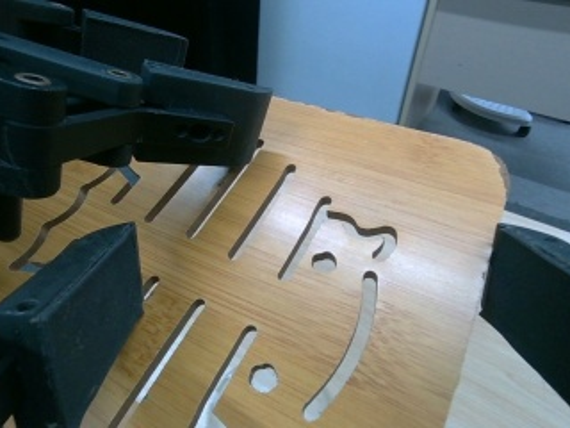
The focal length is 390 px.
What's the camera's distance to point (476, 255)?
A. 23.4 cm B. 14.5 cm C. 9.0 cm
C. 9.0 cm

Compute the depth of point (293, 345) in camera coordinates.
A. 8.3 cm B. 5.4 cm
A. 8.3 cm

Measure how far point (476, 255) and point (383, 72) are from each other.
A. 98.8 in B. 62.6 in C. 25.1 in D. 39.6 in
B. 62.6 in

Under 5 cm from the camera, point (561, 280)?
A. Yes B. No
B. No

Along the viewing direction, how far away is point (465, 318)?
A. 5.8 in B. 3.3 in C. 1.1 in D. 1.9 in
B. 3.3 in

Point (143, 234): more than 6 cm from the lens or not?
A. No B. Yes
B. Yes

